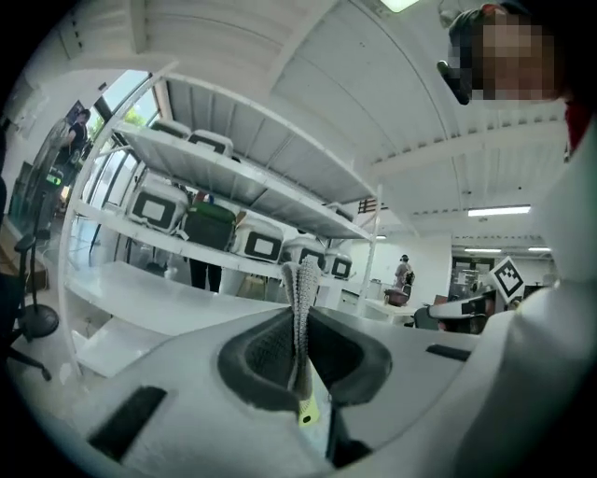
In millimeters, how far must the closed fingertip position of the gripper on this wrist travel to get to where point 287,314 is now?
26

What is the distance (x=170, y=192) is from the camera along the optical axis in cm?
57.5

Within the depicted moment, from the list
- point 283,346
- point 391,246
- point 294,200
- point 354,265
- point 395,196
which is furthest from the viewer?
point 354,265

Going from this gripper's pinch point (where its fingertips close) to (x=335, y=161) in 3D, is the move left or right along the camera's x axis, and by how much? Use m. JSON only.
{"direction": "right", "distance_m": 0.272}

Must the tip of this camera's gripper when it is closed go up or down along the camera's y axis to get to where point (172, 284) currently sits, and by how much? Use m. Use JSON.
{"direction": "down", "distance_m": 0.318}

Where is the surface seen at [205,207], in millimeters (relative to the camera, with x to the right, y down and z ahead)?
(-526, -158, 707)

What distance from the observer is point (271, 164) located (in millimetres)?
1258

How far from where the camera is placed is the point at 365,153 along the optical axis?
2.004 metres

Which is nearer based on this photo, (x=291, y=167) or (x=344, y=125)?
(x=291, y=167)

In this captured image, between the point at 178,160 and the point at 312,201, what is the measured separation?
0.866m

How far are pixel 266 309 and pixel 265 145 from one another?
1366 millimetres

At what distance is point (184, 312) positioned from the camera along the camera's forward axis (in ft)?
1.930

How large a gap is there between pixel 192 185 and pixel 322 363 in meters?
1.341

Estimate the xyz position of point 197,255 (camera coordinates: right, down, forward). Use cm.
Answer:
(-42.0, 8.3, 50.9)

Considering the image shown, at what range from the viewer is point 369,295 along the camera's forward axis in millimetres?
4006

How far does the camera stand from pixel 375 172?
7.022ft

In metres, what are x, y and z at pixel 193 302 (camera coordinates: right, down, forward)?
(-0.673, 0.435, 0.730)

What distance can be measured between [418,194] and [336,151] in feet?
7.013

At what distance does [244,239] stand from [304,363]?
0.786 m

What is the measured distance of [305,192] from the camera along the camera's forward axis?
5.113 ft

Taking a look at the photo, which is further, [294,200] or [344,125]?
[344,125]

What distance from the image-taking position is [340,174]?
110.3 centimetres

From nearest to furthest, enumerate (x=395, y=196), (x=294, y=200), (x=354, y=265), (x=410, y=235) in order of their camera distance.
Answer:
1. (x=294, y=200)
2. (x=395, y=196)
3. (x=410, y=235)
4. (x=354, y=265)

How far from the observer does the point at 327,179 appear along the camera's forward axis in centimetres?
125.2

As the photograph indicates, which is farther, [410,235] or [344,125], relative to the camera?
[410,235]

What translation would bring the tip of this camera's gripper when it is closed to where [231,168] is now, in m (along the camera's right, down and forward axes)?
(-0.316, -0.365, 0.471)

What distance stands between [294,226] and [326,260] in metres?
0.527
